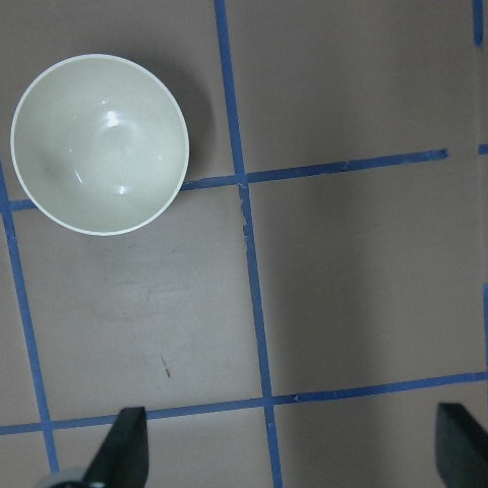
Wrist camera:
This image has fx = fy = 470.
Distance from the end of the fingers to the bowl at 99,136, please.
That's about 0.382 m.
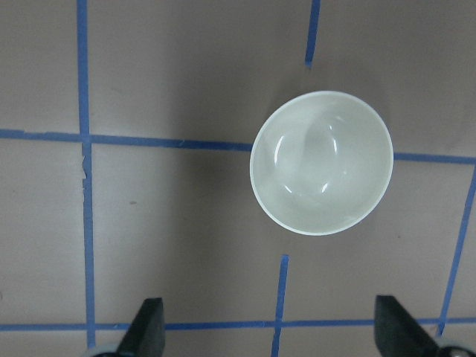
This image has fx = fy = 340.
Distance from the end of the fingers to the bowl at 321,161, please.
That's about 0.313 m.
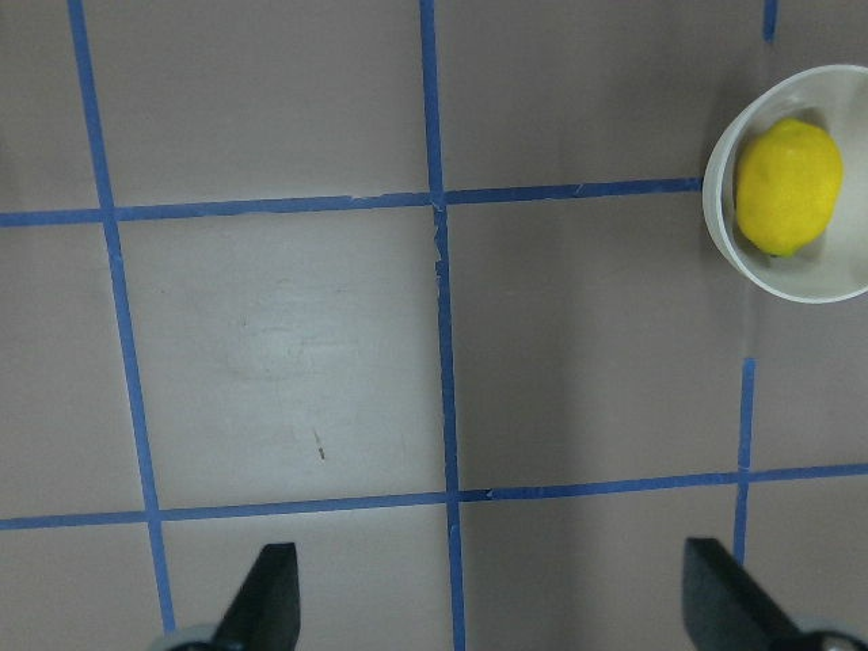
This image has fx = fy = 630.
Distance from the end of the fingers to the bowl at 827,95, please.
That's about 0.421 m.
